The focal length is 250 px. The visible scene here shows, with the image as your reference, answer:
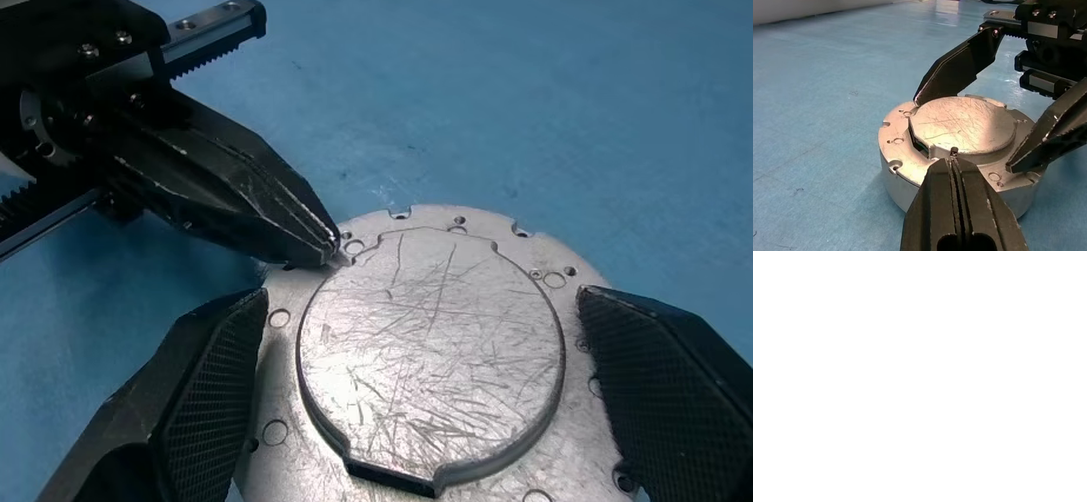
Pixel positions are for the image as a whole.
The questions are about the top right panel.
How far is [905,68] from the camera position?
32.2cm

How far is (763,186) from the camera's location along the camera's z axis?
149 millimetres

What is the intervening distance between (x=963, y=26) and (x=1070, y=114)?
0.510 metres

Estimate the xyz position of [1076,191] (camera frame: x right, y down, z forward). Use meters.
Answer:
(0.100, 0.042, 0.148)

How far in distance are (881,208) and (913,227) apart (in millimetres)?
79

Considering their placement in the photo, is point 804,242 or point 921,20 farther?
point 921,20

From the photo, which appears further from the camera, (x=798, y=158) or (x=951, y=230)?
(x=798, y=158)

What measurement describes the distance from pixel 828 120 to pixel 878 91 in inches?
2.80

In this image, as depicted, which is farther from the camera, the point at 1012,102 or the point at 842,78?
the point at 842,78

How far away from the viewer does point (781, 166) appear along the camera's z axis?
163 mm

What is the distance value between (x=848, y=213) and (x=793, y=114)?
0.422ft

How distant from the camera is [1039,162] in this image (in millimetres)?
105

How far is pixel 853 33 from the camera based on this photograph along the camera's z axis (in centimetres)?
47.3

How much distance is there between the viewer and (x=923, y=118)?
5.08 inches

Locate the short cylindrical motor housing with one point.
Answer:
(915, 190)

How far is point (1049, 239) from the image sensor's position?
0.396ft

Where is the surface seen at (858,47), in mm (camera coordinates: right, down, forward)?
(-98, -124, 396)

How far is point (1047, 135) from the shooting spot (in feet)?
0.322
